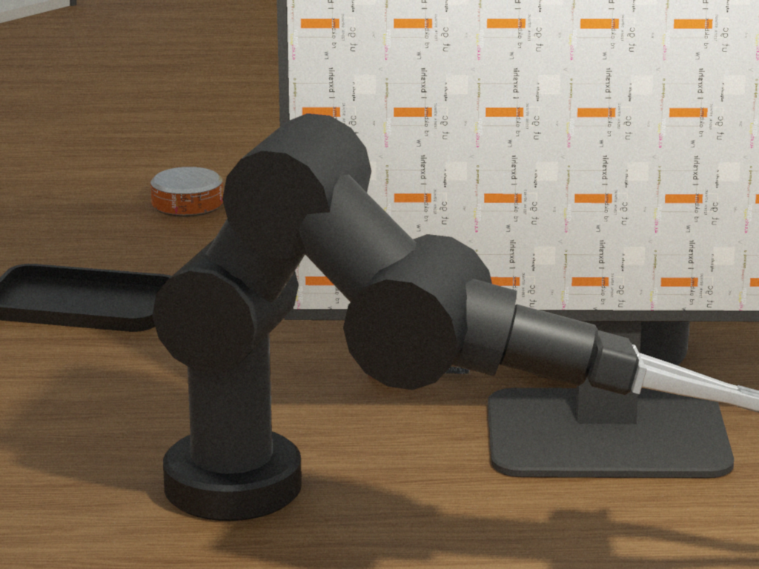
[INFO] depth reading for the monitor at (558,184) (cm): 195
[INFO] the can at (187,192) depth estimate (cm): 256
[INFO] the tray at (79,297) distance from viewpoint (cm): 235
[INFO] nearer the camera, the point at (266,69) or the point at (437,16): point at (437,16)
